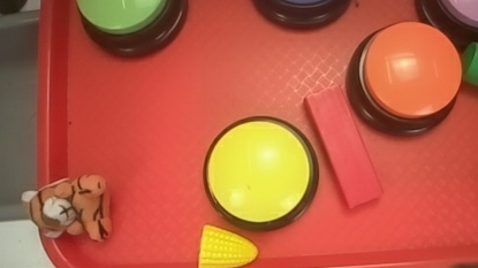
Sweeping your eyes across the image from right to left, which do you reach first, the tiger or the button seen at (410,71)?
A) the button
B) the tiger
A)
If the photo is rotated 180 degrees, on which side of the tiger does the button seen at (410,71) appear, left or right?
A) left
B) right
A)
